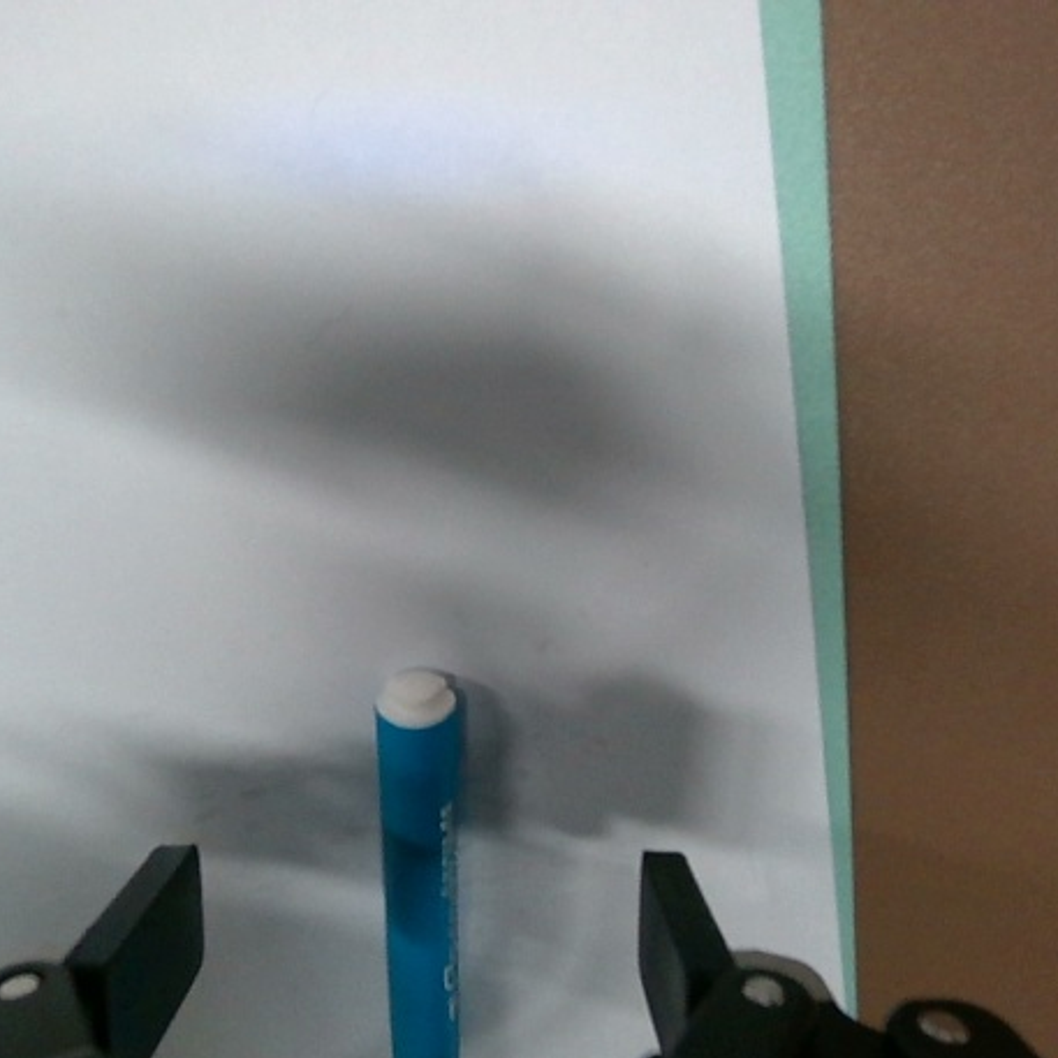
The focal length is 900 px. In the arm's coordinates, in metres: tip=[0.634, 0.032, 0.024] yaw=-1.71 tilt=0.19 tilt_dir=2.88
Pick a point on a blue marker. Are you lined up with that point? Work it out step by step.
Blue marker: pixel (422, 904)
Spot straight below the gripper: (433, 847)
Error right in the image ≈ -0.003 m
Error up in the image ≈ -0.014 m
Image right, in the arm's axes = (cos(yaw), sin(yaw)) = (cos(-1.71), sin(-1.71)) = (-0.139, -0.990)
Image up, in the arm's axes = (-sin(yaw), cos(yaw)) = (0.990, -0.139)
Move = error right × image right + error up × image up = -0.003 × (-0.139, -0.990) + (-0.014) × (0.990, -0.139) = (-0.013, 0.005) m
New position = tip + move = (0.634, 0.032) + (-0.013, 0.005) = (0.621, 0.037) m
Length of the move = √((-0.013)² + 0.005²) = 0.014 m
Lined up (within 0.02 m)? 0.014 < 0.02, so yes
